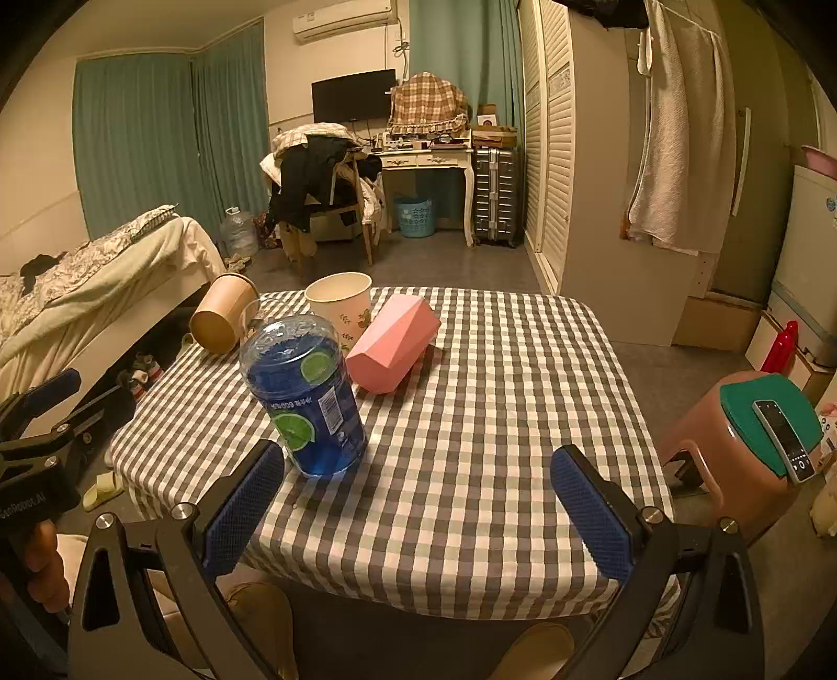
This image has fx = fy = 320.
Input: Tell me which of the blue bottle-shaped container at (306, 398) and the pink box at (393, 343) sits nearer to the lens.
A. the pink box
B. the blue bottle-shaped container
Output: B
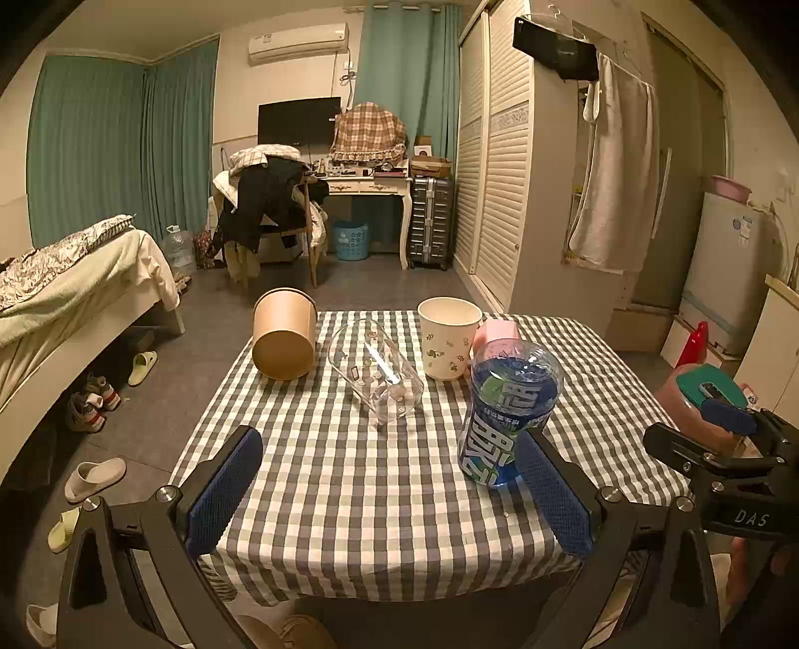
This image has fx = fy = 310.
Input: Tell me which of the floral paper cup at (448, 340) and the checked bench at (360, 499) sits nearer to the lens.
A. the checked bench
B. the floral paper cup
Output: A
